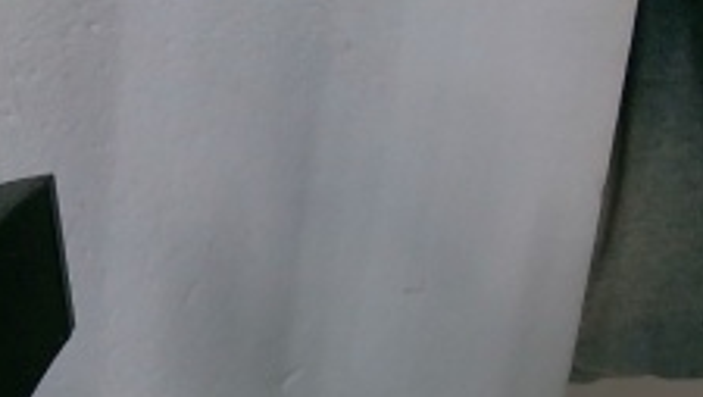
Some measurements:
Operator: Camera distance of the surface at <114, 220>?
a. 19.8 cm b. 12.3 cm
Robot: a
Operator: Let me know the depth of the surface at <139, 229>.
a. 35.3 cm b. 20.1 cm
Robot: b
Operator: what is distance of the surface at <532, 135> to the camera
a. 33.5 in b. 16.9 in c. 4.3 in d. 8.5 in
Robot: d
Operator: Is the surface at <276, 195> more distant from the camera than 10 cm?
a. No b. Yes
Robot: b
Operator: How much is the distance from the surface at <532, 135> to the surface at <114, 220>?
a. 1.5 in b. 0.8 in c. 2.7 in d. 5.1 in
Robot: d
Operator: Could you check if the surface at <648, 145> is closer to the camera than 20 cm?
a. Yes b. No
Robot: b
